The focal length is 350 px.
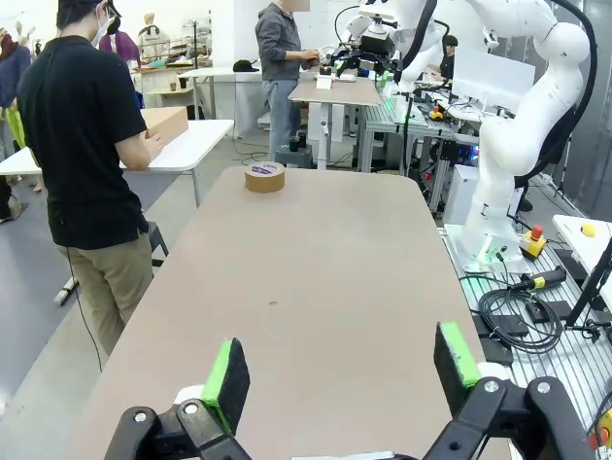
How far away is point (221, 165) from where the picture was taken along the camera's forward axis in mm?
3322

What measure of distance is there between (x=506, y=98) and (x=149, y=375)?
8.561 feet

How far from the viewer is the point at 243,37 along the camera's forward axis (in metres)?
3.394

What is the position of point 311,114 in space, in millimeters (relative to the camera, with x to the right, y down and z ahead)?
(52, -1117, 3277)

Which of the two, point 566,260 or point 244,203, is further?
point 566,260

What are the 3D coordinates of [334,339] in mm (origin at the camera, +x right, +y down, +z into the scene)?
(45, 173, 537)

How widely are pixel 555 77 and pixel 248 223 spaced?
832 millimetres

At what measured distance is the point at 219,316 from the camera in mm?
570

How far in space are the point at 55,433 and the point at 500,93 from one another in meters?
3.261

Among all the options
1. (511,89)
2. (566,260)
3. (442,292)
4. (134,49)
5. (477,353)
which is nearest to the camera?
(477,353)

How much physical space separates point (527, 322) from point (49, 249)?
9.218ft

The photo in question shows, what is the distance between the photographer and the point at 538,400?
0.073 m

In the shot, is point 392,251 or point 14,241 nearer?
point 392,251

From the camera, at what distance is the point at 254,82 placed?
335.5cm

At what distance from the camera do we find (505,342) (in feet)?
2.224

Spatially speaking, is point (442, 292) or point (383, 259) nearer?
point (442, 292)

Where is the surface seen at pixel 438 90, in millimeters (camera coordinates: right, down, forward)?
(1202, -1262, 2869)

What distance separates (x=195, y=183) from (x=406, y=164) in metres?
1.483

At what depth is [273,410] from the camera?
0.428 m

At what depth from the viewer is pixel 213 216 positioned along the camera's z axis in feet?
2.743

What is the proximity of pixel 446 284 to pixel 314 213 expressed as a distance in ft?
1.197

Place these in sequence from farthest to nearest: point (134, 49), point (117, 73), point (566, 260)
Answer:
point (134, 49) → point (566, 260) → point (117, 73)

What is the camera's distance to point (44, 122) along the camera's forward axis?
66.9cm
